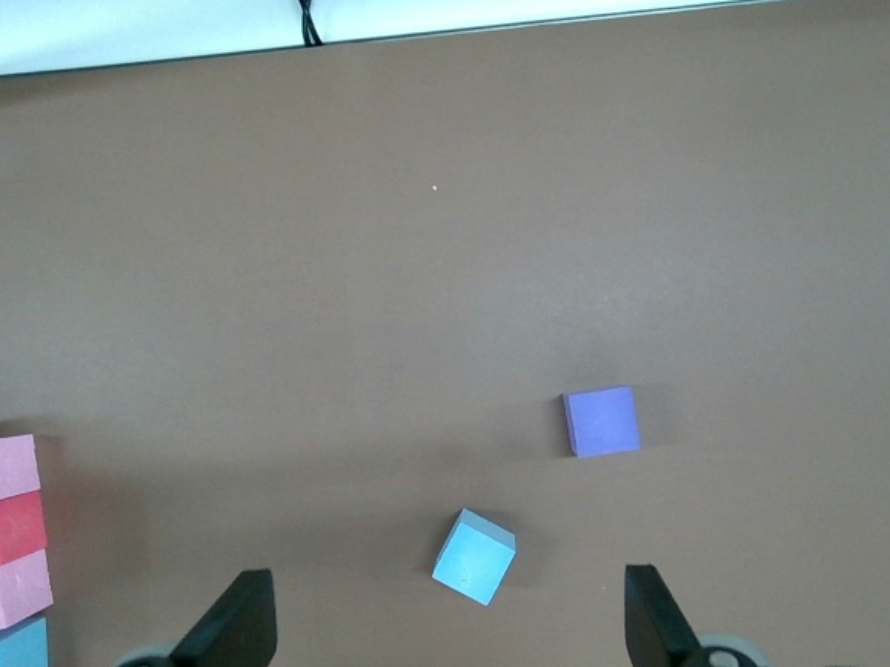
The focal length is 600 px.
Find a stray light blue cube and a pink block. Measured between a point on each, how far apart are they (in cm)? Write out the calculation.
Stray light blue cube: at (477, 554), depth ~ 55.9 cm
Pink block: at (16, 466), depth ~ 59.9 cm
Offset in the image plane ~ 47.6 cm
Depth offset = 59.9 - 55.9 = 4.0 cm
Distance = sqrt(offset in the image plane**2 + depth offset**2) = sqrt(47.6**2 + 4.0**2) = 47.8 cm
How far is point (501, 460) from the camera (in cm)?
61.8
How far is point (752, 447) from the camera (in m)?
0.613
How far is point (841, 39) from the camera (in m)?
0.614
